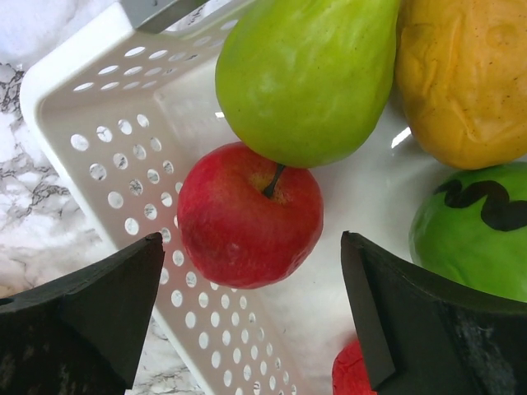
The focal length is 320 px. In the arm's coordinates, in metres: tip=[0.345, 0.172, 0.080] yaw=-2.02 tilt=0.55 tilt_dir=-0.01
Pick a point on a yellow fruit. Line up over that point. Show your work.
Yellow fruit: at (462, 61)
Where the gripper would land: (253, 242)
Gap right in the image ≈ 0.074 m
Gap up in the image ≈ 0.076 m
Image right, in the arm's axes = (cos(yaw), sin(yaw)) = (cos(-2.02), sin(-2.02)) = (-0.434, -0.901)
Image up, in the arm's axes = (-sin(yaw), cos(yaw)) = (0.901, -0.434)
Move = gap right * image right + gap up * image up = 0.074 * (-0.434, -0.901) + 0.076 * (0.901, -0.434) = (0.036, -0.100) m
Goal = tip + move = (0.345, 0.172) + (0.036, -0.100) = (0.381, 0.072) m
Length of the move = sqrt(0.036^2 + (-0.100)^2) = 0.106 m
Already lined up (within 0.02 m)? 0.106 >= 0.02, so no
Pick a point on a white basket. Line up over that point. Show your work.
White basket: at (273, 339)
Where the gripper would land: (253, 242)
Gap right in the image ≈ -0.004 m
Gap up in the image ≈ -0.114 m
Image right, in the arm's axes = (cos(yaw), sin(yaw)) = (cos(-2.02), sin(-2.02)) = (-0.434, -0.901)
Image up, in the arm's axes = (-sin(yaw), cos(yaw)) = (0.901, -0.434)
Move = gap right * image right + gap up * image up = -0.004 * (-0.434, -0.901) + (-0.114) * (0.901, -0.434) = (-0.101, 0.053) m
Goal = tip + move = (0.345, 0.172) + (-0.101, 0.053) = (0.244, 0.225) m
Length of the move = sqrt((-0.101)^2 + 0.053^2) = 0.114 m
Already lined up (within 0.02 m)? 0.114 >= 0.02, so no
